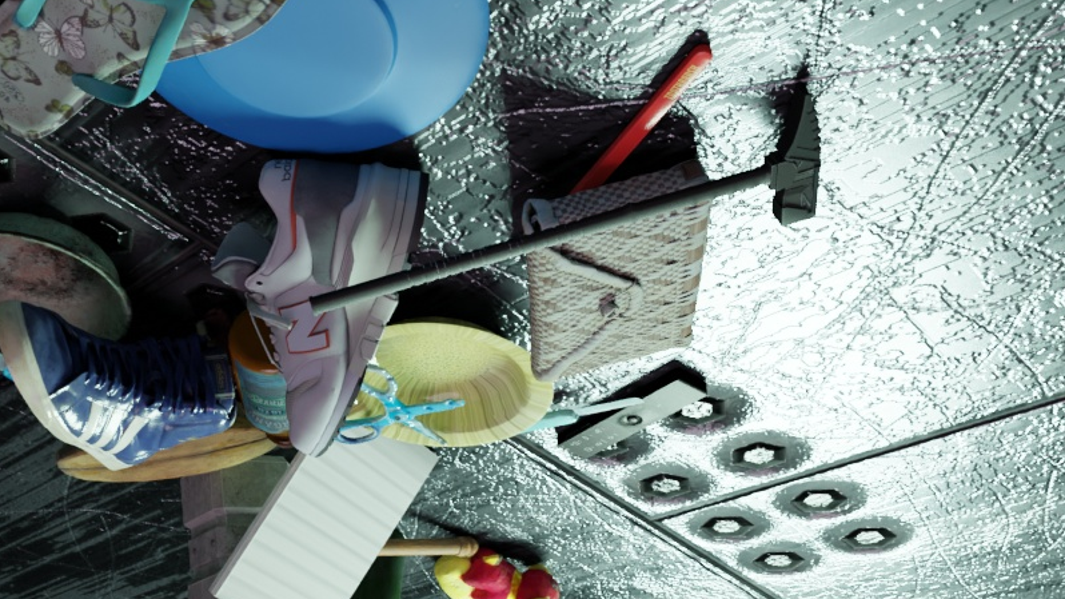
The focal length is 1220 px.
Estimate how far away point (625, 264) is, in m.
0.821
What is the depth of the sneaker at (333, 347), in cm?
85.4
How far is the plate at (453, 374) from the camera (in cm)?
98.8
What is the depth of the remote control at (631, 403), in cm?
104.5
